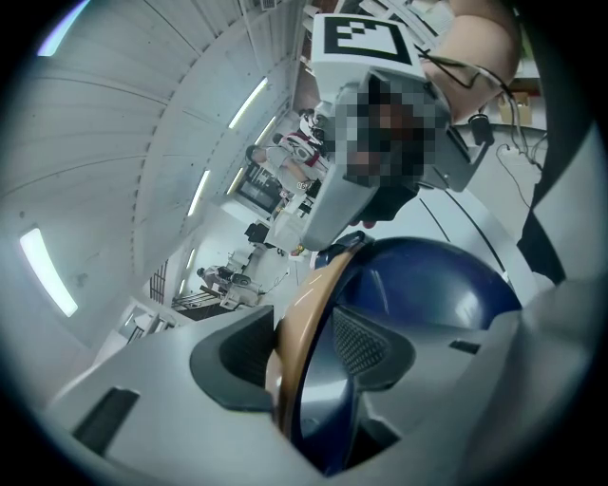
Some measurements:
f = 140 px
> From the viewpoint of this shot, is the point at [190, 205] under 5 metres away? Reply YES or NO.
YES
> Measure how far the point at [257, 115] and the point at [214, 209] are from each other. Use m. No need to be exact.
About 3.4 metres.
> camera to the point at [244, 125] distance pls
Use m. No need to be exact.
Roughly 3.3 metres.
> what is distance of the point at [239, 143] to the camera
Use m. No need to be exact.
It's about 3.9 metres away.
